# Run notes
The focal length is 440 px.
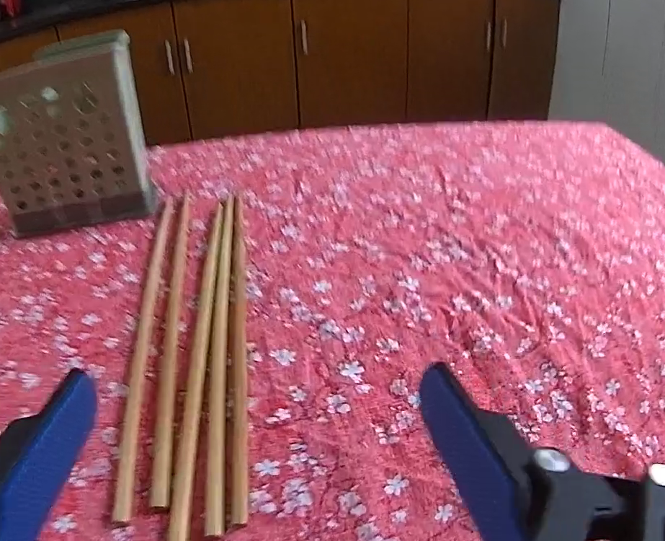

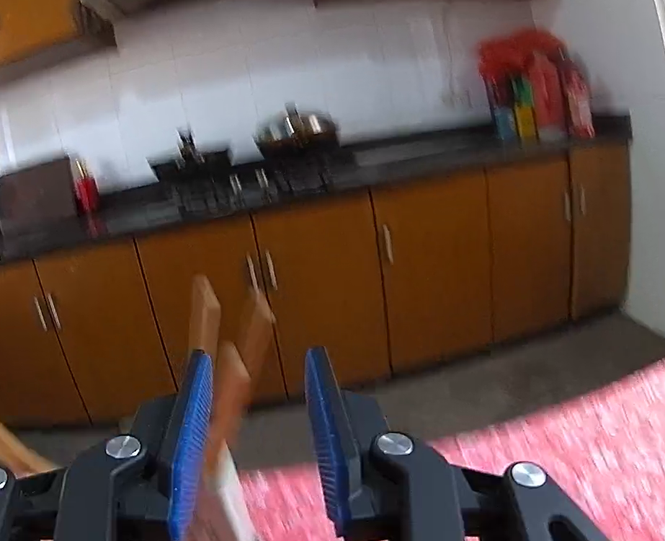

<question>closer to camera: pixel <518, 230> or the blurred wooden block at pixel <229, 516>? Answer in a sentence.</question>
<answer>Of pixel <518, 230> and the blurred wooden block at pixel <229, 516>, the shallower in depth is the blurred wooden block at pixel <229, 516>.</answer>
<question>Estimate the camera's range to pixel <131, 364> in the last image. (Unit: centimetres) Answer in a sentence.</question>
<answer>From the lens, pixel <131, 364> in the last image is about 143.4 centimetres away.</answer>
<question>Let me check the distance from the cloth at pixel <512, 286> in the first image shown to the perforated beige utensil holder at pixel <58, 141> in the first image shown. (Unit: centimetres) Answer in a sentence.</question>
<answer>The real-world distance between the cloth at pixel <512, 286> in the first image shown and the perforated beige utensil holder at pixel <58, 141> in the first image shown is approximately 34.3 centimetres.</answer>
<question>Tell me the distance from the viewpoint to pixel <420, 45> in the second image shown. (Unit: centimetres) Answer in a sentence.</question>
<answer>From the lens, pixel <420, 45> in the second image shown is about 183.5 centimetres away.</answer>
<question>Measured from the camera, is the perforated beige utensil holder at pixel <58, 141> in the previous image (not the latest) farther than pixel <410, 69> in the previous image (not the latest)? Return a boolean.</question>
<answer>false</answer>
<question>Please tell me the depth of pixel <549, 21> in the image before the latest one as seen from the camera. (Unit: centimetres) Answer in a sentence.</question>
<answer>The z-distance from the camera to pixel <549, 21> in the image before the latest one is 152.9 centimetres.</answer>
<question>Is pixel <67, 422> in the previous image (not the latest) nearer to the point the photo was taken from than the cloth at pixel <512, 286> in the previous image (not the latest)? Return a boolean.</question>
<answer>true</answer>
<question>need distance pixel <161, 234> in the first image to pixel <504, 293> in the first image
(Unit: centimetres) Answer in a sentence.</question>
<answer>distance from pixel <161, 234> in the first image to pixel <504, 293> in the first image is roughly 24.9 centimetres</answer>
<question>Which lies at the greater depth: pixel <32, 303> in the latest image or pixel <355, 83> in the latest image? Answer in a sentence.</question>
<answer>Of pixel <32, 303> in the latest image and pixel <355, 83> in the latest image, the more remote from the camera is pixel <355, 83> in the latest image.</answer>
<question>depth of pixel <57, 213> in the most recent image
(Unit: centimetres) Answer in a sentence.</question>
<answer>Pixel <57, 213> in the most recent image has a depth from the camera of 169.5 centimetres.</answer>
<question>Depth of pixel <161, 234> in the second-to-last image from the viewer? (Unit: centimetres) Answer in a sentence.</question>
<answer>The photo places pixel <161, 234> in the second-to-last image at a depth of 31.6 centimetres.</answer>
